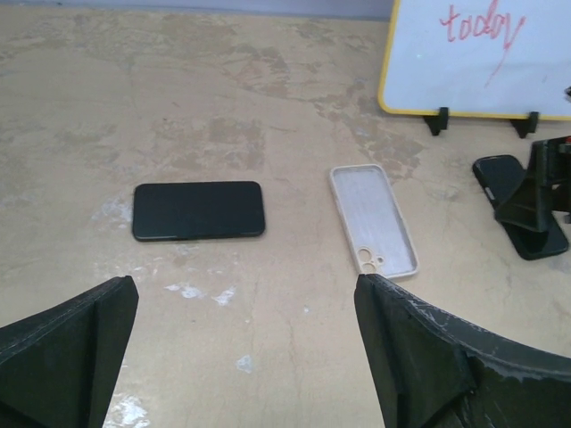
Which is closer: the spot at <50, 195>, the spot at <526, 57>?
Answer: the spot at <50, 195>
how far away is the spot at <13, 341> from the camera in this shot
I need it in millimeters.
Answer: approx. 78 mm
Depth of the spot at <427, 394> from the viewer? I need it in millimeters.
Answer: approx. 89 mm
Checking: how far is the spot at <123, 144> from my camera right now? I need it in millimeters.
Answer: approx. 455 mm
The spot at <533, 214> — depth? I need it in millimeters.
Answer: approx. 450 mm
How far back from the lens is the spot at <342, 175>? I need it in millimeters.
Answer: approx. 495 mm
